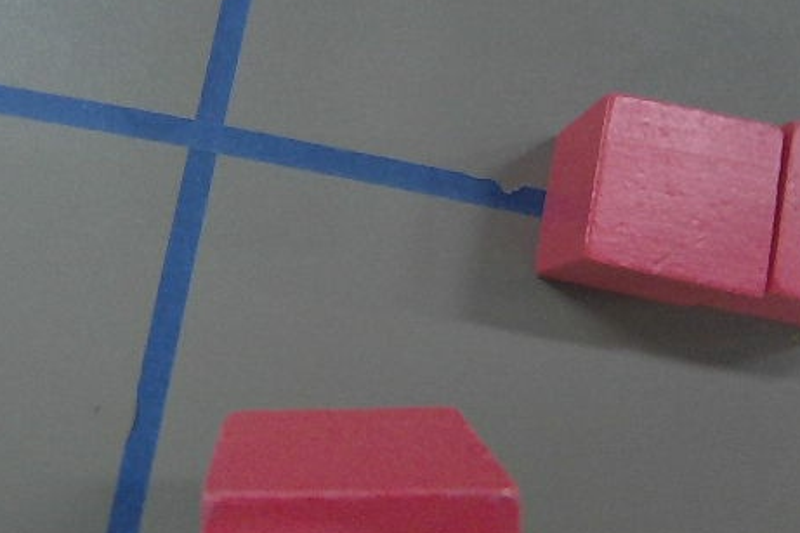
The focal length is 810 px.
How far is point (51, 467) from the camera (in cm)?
26.0
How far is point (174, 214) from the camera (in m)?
0.272
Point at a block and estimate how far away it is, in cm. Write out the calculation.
Position in the image: (344, 507)
Edges: (203, 509), (518, 509)
Size in the image = 518 − 203 = 315 px
Real size ≈ 5.1 cm
Distance from the camera = focal length × real size ÷ size in the image = 810 × 5.1 ÷ 315 = 13.1 cm
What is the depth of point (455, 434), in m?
0.159
